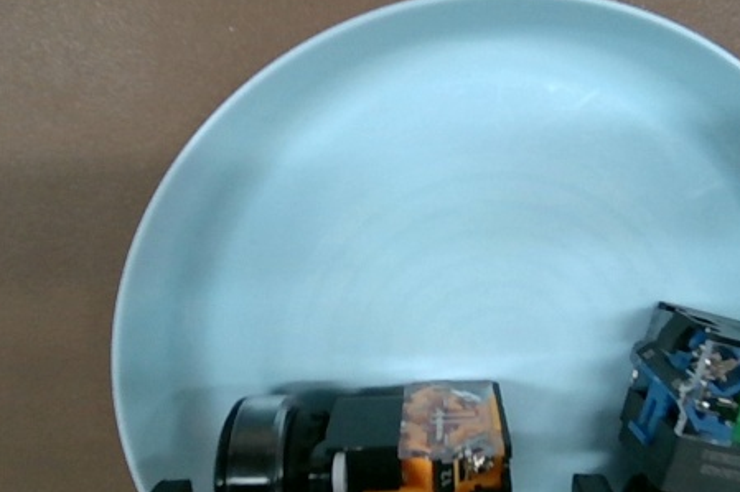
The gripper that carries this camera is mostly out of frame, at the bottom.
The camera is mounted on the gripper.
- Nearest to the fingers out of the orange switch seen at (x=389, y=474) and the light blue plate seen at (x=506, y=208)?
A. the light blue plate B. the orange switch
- B.
